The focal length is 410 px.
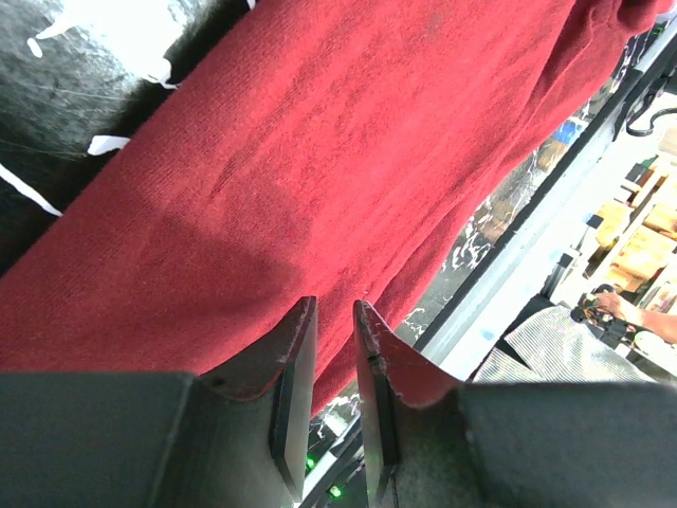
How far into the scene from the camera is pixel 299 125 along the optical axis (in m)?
0.115

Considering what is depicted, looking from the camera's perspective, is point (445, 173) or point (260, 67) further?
point (445, 173)

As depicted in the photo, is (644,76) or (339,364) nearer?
(339,364)

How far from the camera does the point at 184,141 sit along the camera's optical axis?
89mm

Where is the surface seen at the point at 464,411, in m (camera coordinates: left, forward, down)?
(-0.010, 0.034, 0.013)

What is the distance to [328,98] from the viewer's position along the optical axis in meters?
0.117

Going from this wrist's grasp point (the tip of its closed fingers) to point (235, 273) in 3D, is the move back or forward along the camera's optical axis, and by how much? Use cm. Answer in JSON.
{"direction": "back", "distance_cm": 2.1}

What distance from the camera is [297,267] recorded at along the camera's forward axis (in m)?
0.150

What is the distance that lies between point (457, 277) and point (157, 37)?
31.2 cm

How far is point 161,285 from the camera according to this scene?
0.108 m

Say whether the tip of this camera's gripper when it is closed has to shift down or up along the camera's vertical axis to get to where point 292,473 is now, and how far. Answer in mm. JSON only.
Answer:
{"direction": "down", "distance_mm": 28}

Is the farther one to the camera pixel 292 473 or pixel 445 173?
pixel 445 173

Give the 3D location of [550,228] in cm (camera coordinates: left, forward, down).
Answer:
(-28.5, 55.4, -4.0)

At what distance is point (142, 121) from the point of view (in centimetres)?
8.8

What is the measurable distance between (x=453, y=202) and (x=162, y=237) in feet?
0.478

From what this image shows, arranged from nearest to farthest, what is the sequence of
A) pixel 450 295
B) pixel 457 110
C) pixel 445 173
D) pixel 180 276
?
pixel 180 276 → pixel 457 110 → pixel 445 173 → pixel 450 295

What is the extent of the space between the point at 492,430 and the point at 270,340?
7.7 centimetres

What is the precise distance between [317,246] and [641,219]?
4.081 metres

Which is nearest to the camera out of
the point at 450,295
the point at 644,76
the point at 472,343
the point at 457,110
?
the point at 457,110

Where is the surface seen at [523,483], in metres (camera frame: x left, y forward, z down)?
(-0.013, 0.029, 0.016)

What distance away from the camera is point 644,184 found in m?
3.471

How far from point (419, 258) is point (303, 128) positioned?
11.8 centimetres

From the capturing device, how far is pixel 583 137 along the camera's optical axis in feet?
1.400

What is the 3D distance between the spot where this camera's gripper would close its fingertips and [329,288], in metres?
0.027

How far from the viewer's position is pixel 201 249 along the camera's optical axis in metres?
0.112

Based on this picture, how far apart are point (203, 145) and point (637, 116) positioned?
1.805ft

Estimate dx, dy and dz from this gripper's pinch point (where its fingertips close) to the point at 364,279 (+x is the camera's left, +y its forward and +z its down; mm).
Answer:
(-13, 39, -9)
